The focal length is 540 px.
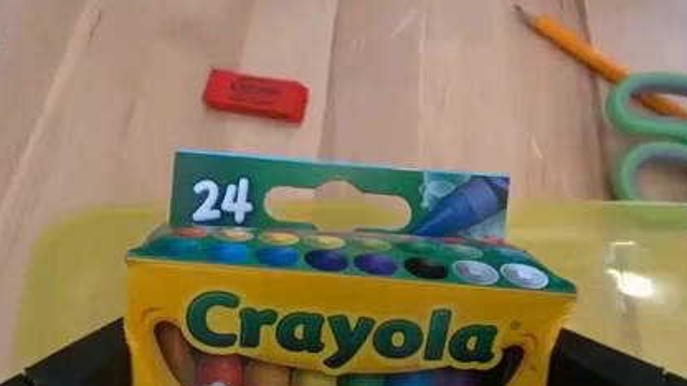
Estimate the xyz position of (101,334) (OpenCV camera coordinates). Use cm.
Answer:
(-4.0, 2.3, 8.4)

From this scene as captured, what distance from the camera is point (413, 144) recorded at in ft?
0.85

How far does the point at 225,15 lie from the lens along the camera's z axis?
0.29 meters

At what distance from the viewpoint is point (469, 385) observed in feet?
0.29

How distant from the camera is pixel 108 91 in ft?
0.84

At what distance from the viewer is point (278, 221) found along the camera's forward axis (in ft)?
0.38

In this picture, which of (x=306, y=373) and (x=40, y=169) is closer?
(x=306, y=373)

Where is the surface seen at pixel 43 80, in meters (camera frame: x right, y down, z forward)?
(-0.148, -0.056, 0.255)

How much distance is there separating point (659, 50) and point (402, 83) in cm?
14.2

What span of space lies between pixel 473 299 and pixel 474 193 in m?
0.04

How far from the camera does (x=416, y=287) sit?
0.282 ft

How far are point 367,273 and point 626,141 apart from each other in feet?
0.76

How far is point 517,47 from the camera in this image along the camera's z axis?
30.1 centimetres

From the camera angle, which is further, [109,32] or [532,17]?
[532,17]

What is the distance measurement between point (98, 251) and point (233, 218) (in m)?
0.13

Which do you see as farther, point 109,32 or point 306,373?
point 109,32

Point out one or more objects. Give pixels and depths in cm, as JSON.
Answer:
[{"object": "crayon box", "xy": [344, 355], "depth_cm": 8.6}]

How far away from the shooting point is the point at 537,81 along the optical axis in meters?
0.29
